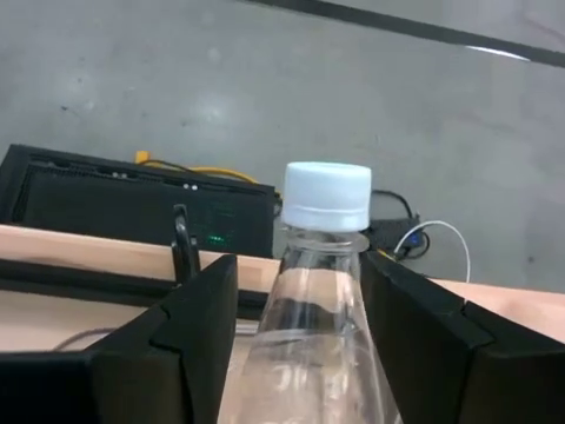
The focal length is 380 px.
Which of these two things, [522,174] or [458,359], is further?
[522,174]

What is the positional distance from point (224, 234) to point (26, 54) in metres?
1.054

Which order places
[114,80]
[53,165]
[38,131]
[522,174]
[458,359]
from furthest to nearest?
[522,174], [114,80], [38,131], [53,165], [458,359]

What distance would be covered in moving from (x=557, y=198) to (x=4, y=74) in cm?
194.4

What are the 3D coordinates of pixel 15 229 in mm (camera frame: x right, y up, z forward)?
(-188, -12, 263)

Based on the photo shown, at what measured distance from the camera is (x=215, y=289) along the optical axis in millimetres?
81

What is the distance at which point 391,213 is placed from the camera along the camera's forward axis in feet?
4.227

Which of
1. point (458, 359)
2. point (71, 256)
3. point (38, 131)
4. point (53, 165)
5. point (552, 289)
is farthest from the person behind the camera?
point (552, 289)

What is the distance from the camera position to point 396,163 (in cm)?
134.0

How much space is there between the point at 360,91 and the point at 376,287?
139.7 cm

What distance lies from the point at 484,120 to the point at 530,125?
20.0cm

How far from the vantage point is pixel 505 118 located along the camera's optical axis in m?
1.492

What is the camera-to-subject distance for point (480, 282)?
50.45 inches

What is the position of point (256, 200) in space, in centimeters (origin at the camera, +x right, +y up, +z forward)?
(-4.7, 2.0, 67.3)

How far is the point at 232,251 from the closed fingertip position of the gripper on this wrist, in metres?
0.540

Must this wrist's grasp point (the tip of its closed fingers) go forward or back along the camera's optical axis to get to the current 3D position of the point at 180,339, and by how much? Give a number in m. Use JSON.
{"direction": "back", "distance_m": 0.048}

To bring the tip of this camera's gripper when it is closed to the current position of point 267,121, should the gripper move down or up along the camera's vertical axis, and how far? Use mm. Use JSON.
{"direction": "up", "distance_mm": 320}

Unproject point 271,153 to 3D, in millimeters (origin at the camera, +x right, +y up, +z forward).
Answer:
(-38, 191, 1253)

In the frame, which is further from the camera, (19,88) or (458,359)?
(19,88)

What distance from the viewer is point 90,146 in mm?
1142

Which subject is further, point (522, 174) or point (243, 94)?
point (522, 174)

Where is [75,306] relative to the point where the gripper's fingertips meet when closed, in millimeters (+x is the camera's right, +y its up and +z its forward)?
(-150, -48, 149)

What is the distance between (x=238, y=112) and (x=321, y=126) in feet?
0.949

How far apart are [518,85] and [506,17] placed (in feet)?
1.111

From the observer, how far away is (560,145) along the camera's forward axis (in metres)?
1.507

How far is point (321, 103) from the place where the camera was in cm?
134.6

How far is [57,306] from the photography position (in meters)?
0.256
